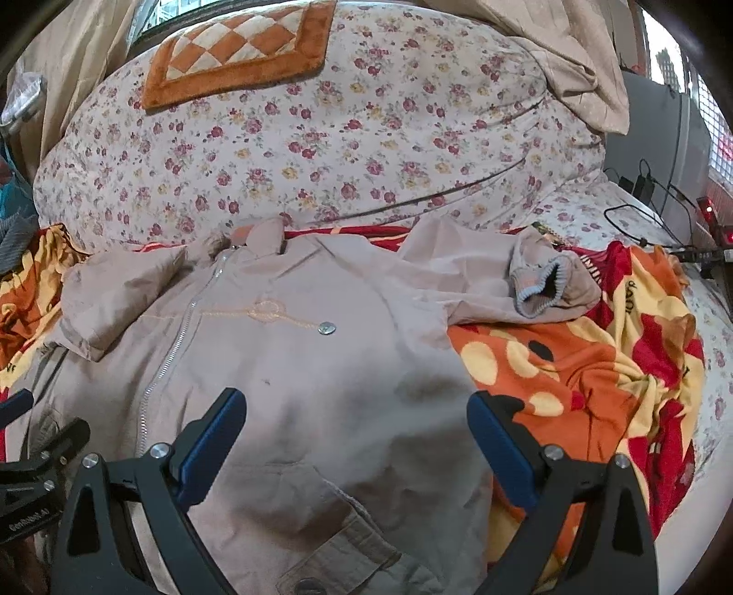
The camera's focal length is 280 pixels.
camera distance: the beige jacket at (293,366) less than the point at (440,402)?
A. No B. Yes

A

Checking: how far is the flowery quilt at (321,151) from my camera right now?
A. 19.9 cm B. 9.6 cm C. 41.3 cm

C

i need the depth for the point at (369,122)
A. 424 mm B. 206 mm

A

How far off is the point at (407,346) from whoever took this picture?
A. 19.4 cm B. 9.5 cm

A

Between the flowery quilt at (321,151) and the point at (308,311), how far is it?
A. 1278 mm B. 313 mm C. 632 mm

B

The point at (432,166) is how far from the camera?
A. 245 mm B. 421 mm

B

